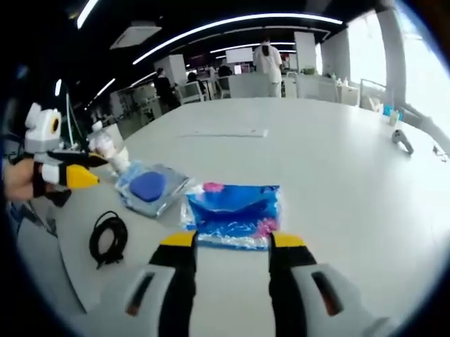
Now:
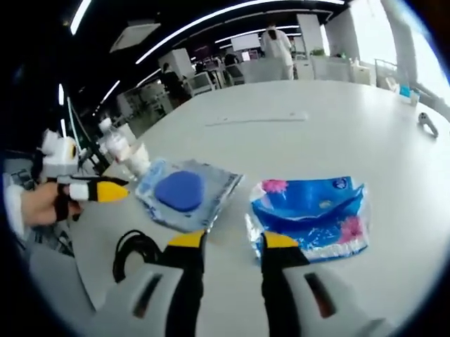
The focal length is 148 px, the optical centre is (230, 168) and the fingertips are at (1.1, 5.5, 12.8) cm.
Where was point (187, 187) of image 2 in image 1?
[153, 183]
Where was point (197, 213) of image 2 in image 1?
[156, 203]
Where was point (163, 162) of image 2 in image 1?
[139, 164]
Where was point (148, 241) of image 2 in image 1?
[119, 222]
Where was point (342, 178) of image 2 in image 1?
[271, 186]
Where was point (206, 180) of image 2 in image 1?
[167, 180]
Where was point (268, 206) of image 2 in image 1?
[200, 200]
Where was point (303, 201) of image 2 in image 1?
[231, 200]
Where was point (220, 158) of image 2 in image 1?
[185, 164]
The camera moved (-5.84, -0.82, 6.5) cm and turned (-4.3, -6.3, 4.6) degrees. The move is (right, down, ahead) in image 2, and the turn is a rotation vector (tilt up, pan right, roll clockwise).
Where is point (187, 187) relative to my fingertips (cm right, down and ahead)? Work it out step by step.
Same point in image 1: (153, 183)
Lens distortion: too large to triangulate
Depth by eye ≈ 23.2 cm
Right of the camera ≈ -7.0 cm
Down from the camera ≈ 3.0 cm
Offset = (right, down, depth) - fingertips = (-7.0, 3.0, 23.2) - (1.1, 5.5, 12.8) = (-8.1, -2.5, 10.4) cm
If I closed now, would that point be between the fingertips? no
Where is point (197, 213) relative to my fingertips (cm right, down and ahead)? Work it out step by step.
Same point in image 1: (156, 203)
Lens distortion: too large to triangulate
Depth by eye ≈ 19.3 cm
Right of the camera ≈ -4.4 cm
Down from the camera ≈ 6.2 cm
Offset = (right, down, depth) - fingertips = (-4.4, 6.2, 19.3) - (1.1, 5.5, 12.8) = (-5.5, 0.7, 6.5) cm
If I closed now, would that point be between the fingertips? no
